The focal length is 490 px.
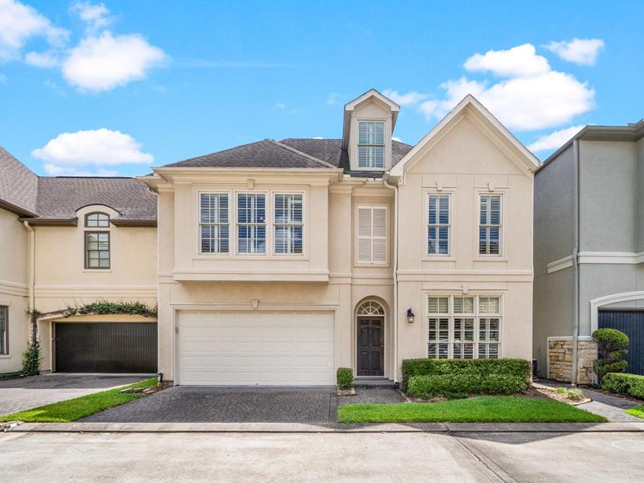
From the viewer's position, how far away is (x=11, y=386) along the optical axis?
14979 mm

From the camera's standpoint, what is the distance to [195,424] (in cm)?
1018

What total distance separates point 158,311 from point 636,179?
48.8ft

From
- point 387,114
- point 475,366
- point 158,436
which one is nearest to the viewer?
point 158,436

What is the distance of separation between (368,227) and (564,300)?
21.5ft

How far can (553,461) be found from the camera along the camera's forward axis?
7.61m

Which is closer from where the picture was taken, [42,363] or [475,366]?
[475,366]

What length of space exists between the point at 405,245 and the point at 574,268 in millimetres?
5180

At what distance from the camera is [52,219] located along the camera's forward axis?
18.0 metres

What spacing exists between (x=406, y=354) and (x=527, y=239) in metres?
4.93

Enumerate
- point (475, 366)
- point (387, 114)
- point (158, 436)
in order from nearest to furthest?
point (158, 436)
point (475, 366)
point (387, 114)

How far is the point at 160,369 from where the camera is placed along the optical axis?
14628mm

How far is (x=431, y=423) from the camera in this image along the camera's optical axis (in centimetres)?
992

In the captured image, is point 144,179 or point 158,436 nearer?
point 158,436

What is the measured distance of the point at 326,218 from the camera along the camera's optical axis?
46.4ft

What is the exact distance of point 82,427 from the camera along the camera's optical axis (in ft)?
32.5

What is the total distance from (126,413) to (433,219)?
31.2ft

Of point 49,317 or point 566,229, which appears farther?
point 49,317

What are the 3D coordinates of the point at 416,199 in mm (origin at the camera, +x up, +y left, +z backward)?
(1239, -2799, -14316)

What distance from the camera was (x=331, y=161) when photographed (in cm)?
1665

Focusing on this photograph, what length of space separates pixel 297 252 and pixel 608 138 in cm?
991

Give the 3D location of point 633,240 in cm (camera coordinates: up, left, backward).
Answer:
(2, -932, -1418)

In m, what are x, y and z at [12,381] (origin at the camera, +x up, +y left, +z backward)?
(-4.54, 10.02, -16.25)
